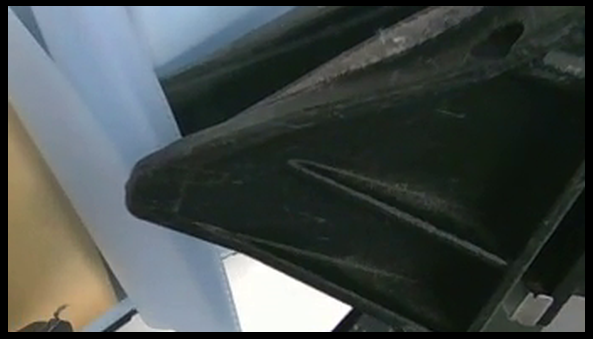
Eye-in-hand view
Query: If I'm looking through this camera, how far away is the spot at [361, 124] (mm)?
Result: About 145 mm
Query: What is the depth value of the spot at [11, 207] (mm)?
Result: About 180 mm
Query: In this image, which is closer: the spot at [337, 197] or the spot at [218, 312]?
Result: The spot at [337, 197]
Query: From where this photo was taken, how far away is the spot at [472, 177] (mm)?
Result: About 149 mm
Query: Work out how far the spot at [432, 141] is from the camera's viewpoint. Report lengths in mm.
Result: About 146 mm
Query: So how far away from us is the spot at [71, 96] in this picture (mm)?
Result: About 166 mm
